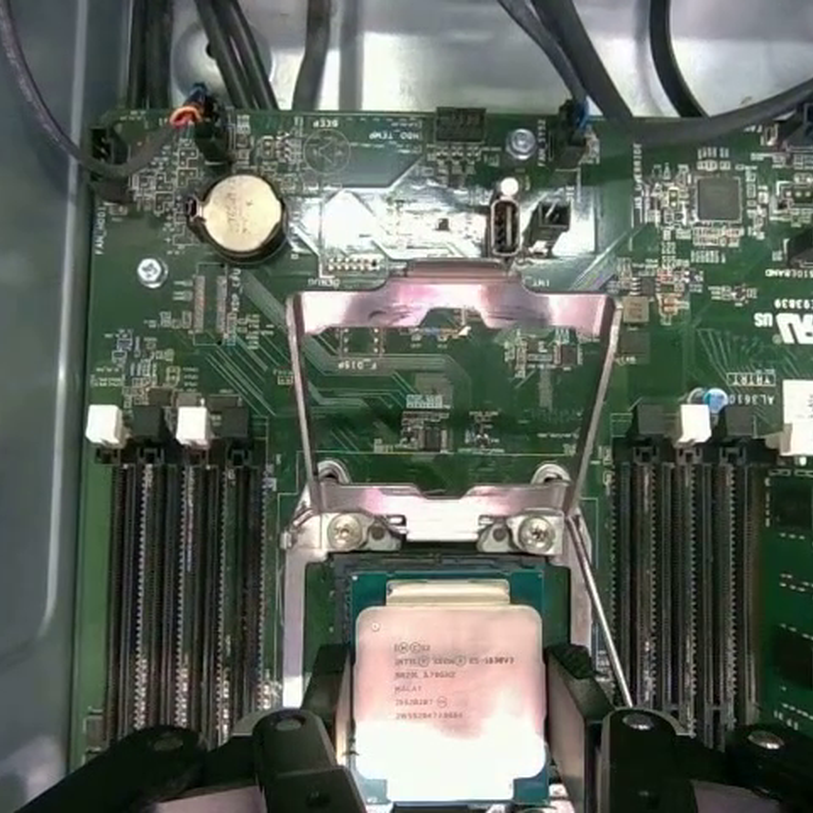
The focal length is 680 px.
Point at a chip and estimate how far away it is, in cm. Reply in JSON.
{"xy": [715, 193], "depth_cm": 17.4}
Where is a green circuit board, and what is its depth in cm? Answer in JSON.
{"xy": [764, 261], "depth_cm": 17.3}
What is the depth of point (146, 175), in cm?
17.4
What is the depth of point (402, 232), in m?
0.17
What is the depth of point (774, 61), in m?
0.19
